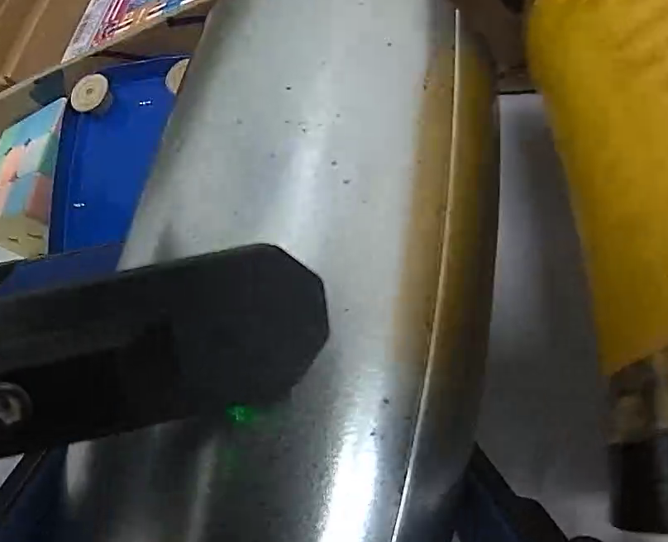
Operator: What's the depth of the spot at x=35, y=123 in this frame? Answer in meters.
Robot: 0.189 meters or so.
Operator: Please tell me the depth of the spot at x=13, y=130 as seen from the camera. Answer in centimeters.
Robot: About 19.8 centimeters.
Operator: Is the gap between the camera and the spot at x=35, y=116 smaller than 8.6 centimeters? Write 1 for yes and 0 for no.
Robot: 0
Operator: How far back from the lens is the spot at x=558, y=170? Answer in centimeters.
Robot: I'd say 14.4 centimeters.
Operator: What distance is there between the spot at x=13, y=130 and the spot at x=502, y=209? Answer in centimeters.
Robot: Roughly 21.2 centimeters.
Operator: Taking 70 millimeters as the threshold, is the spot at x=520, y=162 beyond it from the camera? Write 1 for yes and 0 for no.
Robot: 1
